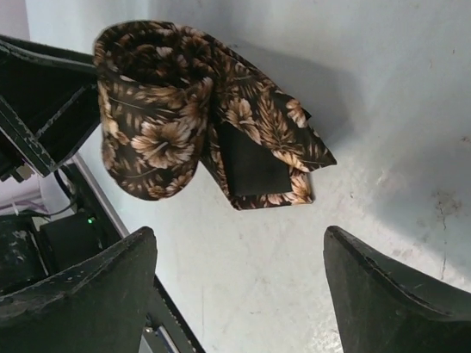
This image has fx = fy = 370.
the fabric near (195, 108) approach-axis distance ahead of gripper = 0.06 m
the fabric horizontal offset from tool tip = 0.02 m to the left
